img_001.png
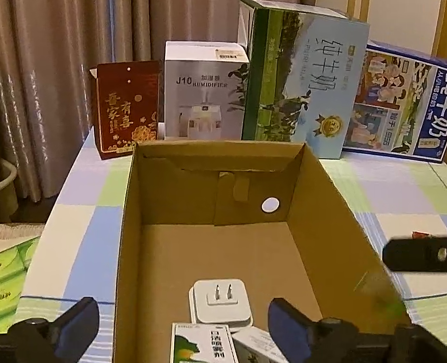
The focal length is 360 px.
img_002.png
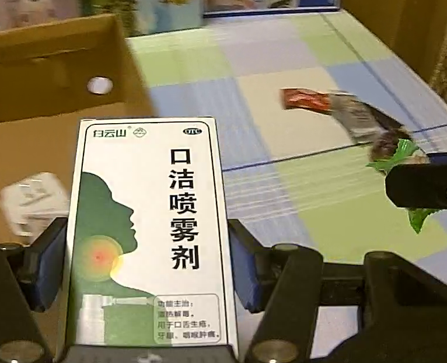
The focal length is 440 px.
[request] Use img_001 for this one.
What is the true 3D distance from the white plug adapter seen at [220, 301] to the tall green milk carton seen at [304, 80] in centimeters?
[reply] 39.9cm
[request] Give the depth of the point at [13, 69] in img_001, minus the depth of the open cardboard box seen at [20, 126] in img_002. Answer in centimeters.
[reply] 78.8cm
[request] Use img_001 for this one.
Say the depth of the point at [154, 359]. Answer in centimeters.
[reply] 31.7cm
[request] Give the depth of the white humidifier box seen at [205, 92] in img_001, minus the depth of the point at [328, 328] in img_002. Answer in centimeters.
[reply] 22.2cm
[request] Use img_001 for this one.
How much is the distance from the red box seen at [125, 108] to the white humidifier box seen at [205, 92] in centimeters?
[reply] 13.5cm
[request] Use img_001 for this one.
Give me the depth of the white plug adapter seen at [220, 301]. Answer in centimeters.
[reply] 35.1cm
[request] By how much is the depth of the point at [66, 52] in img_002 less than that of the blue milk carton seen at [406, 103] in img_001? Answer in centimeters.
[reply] 18.3cm
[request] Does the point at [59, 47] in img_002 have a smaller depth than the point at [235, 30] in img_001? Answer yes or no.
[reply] yes
